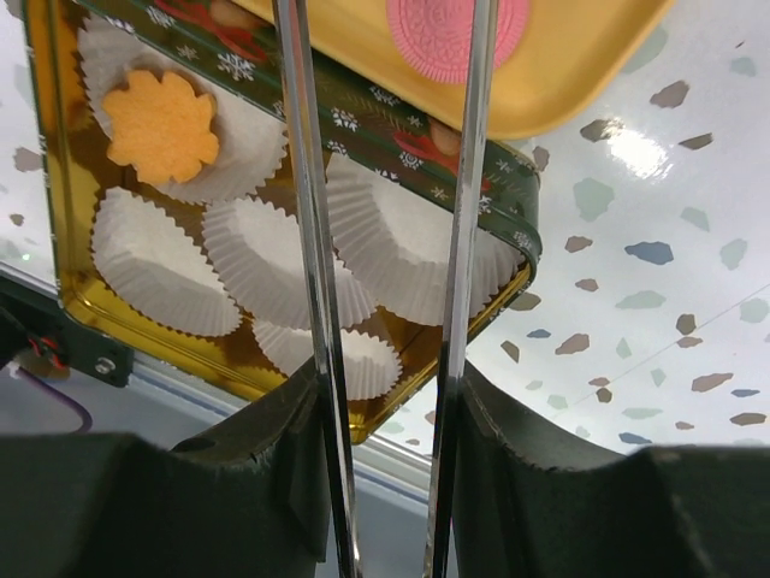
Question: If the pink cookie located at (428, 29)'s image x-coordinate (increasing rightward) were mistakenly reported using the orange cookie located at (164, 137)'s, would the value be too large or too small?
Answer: Too small

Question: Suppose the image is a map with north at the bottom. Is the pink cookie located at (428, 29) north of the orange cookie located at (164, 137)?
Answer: No

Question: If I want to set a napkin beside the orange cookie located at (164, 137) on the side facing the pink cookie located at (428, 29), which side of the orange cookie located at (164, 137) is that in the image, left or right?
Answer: Right

